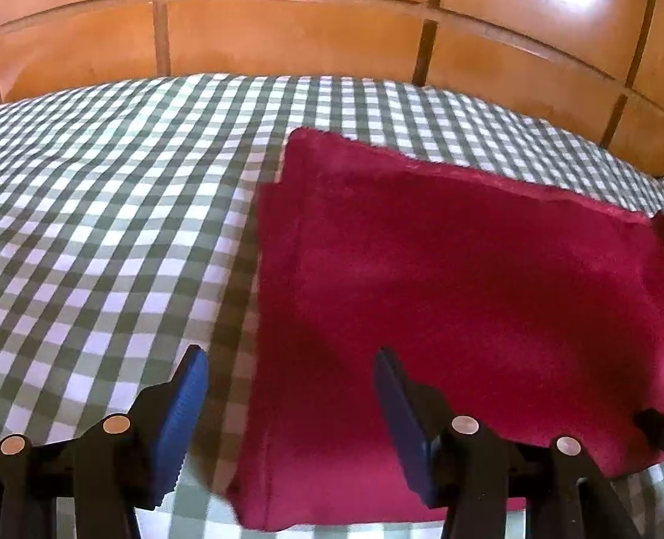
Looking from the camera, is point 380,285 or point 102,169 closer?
point 380,285

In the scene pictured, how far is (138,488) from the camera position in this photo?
2.31 inches

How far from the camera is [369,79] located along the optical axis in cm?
43.1

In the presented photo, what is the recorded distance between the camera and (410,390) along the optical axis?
3.70 inches

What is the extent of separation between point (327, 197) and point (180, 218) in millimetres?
102

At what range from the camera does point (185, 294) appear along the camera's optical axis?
0.196 meters

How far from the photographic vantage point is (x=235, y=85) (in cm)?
39.5

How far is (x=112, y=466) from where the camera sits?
58 millimetres

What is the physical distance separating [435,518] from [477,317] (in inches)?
4.04

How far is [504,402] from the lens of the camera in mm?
153

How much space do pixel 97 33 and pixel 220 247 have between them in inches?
16.45

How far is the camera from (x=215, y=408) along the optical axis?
0.507ft

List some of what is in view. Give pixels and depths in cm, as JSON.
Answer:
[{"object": "checked bedspread", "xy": [40, 246], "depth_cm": 20.3}]

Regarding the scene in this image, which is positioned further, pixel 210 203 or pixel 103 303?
pixel 210 203

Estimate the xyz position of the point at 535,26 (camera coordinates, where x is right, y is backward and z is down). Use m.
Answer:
(0.298, -0.378, -0.332)

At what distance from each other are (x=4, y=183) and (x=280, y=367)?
12.55 inches

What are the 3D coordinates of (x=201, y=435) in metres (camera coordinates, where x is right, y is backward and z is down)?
(-0.056, -0.144, 0.074)
